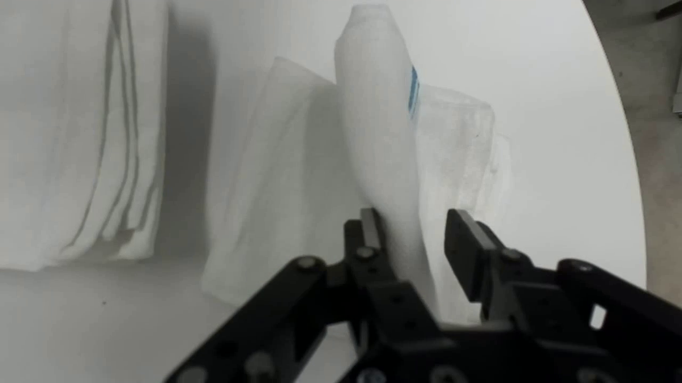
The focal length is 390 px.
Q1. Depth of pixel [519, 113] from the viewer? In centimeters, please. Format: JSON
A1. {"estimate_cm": 29.8}

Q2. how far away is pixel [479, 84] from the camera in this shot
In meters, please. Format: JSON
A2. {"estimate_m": 0.285}

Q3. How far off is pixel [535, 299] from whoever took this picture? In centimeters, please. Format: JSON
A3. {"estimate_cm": 10.0}

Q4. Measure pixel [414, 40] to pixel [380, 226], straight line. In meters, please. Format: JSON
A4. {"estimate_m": 0.161}

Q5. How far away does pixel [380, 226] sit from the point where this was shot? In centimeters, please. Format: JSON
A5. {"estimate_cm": 16.3}

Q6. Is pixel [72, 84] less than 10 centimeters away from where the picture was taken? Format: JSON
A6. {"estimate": false}

